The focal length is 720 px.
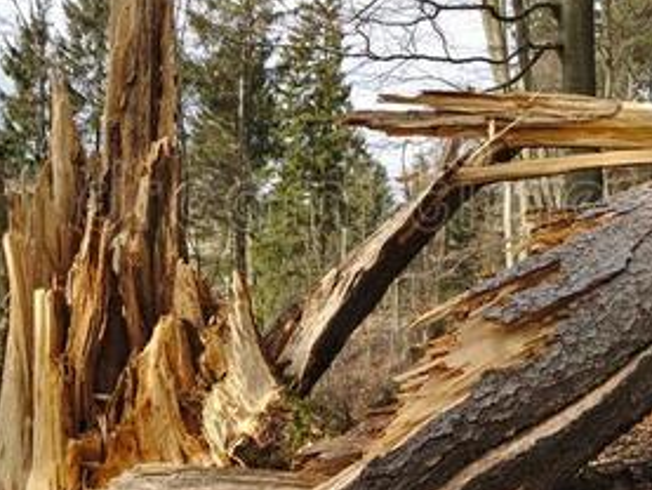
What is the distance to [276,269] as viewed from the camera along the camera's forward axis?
24.4 m

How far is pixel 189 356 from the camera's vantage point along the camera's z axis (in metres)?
3.23

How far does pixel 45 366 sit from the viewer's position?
320 centimetres

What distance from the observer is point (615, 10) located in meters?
12.3

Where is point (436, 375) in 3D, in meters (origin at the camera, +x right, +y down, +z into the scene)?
(0.40, 0.46, 2.58)

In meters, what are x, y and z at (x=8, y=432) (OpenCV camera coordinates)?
(-1.40, 0.82, 3.38)

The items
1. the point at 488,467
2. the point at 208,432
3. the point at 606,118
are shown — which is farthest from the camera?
the point at 606,118

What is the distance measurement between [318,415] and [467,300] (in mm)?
777

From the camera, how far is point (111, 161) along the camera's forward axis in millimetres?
3737

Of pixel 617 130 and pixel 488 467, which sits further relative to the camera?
pixel 617 130

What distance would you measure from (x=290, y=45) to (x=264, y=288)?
59.4 feet

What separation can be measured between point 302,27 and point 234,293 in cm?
422

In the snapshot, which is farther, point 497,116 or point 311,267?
point 311,267

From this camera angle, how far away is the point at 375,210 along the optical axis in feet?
78.0

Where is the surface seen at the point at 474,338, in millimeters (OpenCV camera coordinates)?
(540, 329, 2599)

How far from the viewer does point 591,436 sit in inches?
105

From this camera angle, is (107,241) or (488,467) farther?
(107,241)

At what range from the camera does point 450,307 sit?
8.85ft

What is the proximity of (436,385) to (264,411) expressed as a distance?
29.1 inches

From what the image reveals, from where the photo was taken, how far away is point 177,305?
3.38m

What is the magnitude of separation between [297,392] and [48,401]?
1041 mm

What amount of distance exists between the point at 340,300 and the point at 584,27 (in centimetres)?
312

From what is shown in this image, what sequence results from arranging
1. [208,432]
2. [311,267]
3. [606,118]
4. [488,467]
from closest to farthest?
[488,467] < [208,432] < [606,118] < [311,267]
